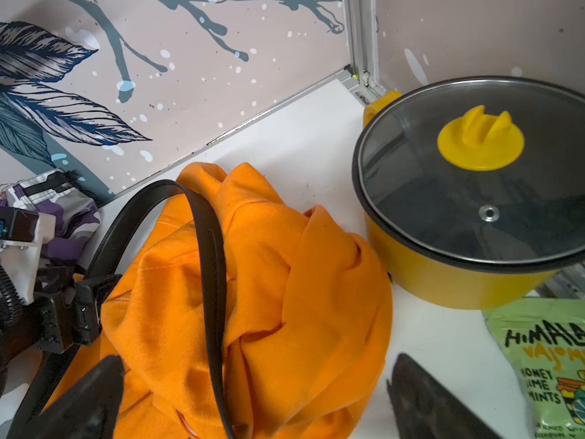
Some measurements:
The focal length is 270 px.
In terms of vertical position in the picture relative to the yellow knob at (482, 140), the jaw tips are further down.
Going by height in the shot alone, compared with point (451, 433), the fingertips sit higher.
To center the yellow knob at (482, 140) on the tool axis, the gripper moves 152 mm right and 45 mm up.
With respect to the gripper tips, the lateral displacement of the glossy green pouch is 246 mm right.
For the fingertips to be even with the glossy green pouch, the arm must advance 91 mm.
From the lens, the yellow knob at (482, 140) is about 186 mm away.
